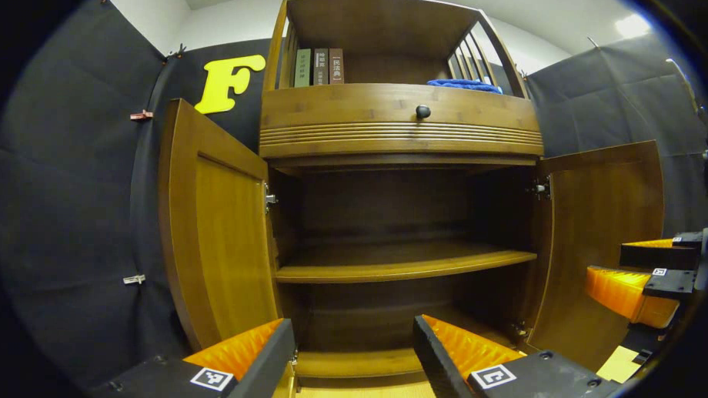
1. Work out how far the dark knob at x=423, y=110 is from the camera's viewpoint. Use centimeters. No need to be exact.
39 centimeters
2. What is the distance between the camera and point x=335, y=322 in centimeters? No need to be exact.
70 centimeters
3. What's the camera's distance to point x=224, y=367 in centimeters? No need to be exact.
7 centimeters
